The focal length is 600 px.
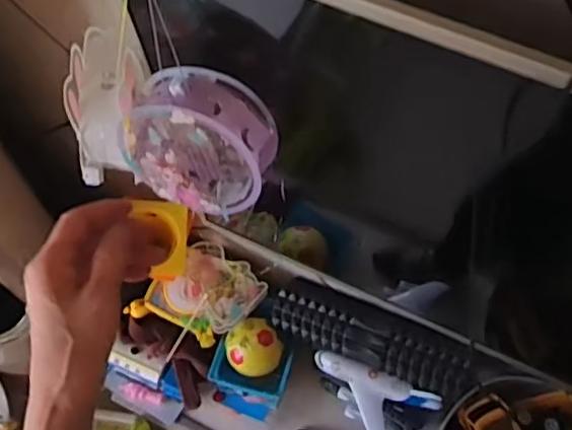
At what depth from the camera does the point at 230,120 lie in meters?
0.651

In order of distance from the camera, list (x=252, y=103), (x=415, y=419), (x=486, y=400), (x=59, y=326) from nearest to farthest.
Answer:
1. (x=59, y=326)
2. (x=252, y=103)
3. (x=486, y=400)
4. (x=415, y=419)

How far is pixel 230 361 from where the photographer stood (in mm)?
1329

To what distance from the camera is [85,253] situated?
399mm

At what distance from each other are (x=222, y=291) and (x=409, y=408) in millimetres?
474

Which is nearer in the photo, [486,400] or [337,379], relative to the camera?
[486,400]

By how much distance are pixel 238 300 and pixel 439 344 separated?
434 mm

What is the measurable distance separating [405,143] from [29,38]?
1.217 meters

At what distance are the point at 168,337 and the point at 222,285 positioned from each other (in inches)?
7.13

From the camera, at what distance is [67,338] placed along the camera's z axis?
0.366 metres

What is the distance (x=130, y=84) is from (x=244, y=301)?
28.68 inches

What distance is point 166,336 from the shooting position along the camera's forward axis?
1370 millimetres

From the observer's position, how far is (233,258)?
53.88 inches

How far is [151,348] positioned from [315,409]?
1.358 feet

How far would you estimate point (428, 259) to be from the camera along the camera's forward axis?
158.9 centimetres

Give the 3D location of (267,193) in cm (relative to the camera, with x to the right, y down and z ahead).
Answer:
(-5.1, -5.9, 163.4)

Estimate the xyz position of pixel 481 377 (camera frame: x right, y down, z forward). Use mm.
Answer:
(389, 325, 1203)

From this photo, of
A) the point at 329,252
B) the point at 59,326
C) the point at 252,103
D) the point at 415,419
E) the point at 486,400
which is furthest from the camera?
the point at 329,252

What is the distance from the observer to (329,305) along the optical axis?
1300mm

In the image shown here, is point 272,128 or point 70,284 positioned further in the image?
point 272,128

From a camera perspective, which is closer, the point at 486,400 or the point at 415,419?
the point at 486,400

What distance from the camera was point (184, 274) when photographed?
130.7 cm

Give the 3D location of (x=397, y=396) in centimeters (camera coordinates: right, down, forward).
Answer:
(23.6, 38.5, 128.4)
